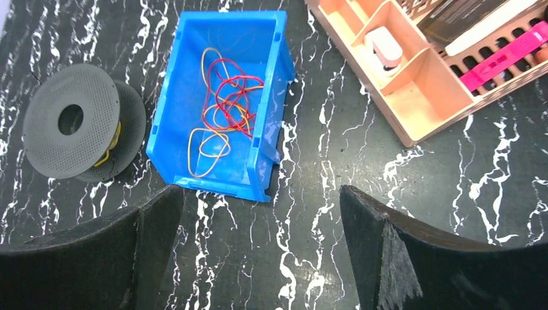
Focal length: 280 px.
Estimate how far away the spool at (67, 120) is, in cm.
47.0
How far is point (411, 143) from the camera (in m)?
0.363
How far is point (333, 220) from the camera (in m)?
0.397
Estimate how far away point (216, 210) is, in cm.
44.2
